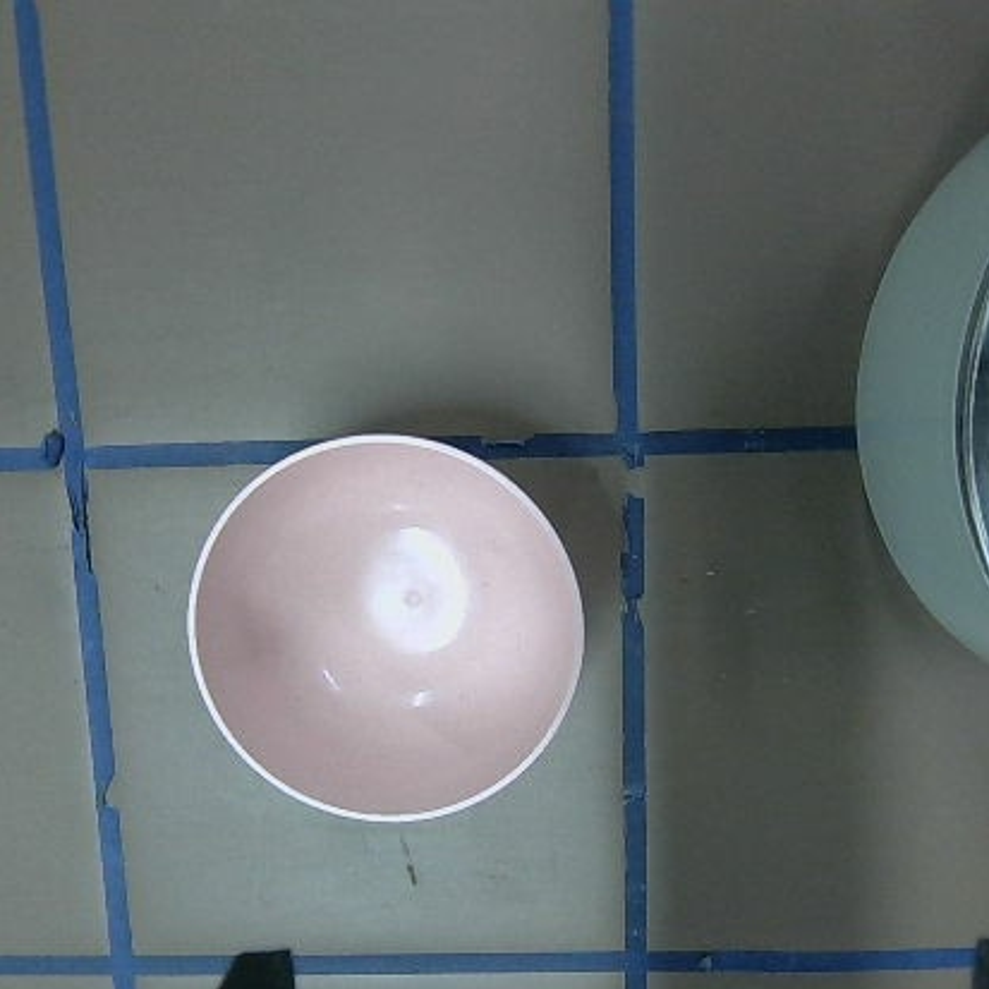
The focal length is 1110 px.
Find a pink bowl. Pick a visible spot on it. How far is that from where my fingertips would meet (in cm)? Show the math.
Where the fingertips would meet: at (626, 976), depth ≈ 16.0 cm
Pink bowl: at (386, 604), depth ≈ 47.2 cm
Forward = object depth - fingertip depth = 47.2 - 16.0 = 31.2 cm
Right of the fingertips ≈ -7.9 cm
Down from the fingertips ≈ -4.5 cm
Straight-line distance = √(forward² + right² + down²) = √(31.2² + (-7.9)² + (-4.5)²) = 32.5 cm
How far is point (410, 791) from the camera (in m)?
0.434
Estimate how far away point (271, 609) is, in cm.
45.6
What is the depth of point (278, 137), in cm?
44.7
